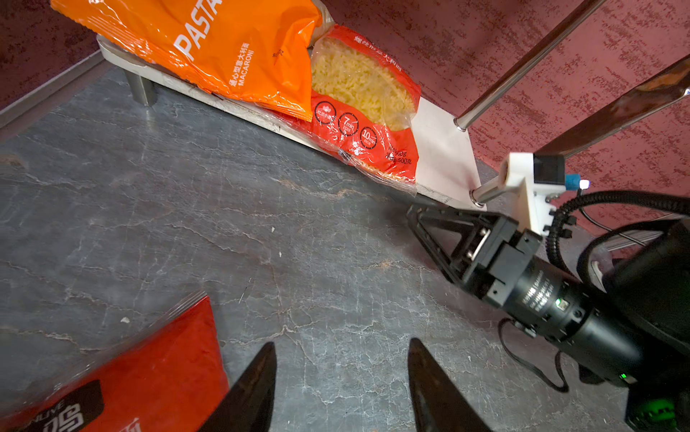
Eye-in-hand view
According to the camera on the gripper, do we move up or down to point at the orange bag at pixel x=235, y=45?
a. down b. up
b. up
The red spaghetti pack at pixel x=161, y=386, left or right of the fingertips, and how much?
a. right 12 cm b. left 12 cm
b. left 12 cm
What's the horizontal offset of the orange bag at pixel x=235, y=45 from the tool tip in this view?
a. right 10 cm b. left 10 cm
b. left 10 cm
What is the depth gap between the gripper fingertips and the red spaghetti pack at pixel x=161, y=386, along the approach direction only?
a. 2 cm b. 4 cm
b. 4 cm
Please tell me how far I should go up or down in the tool frame to center on the red spaghetti pack at pixel x=161, y=386.
a. up 8 cm b. down 8 cm
b. down 8 cm
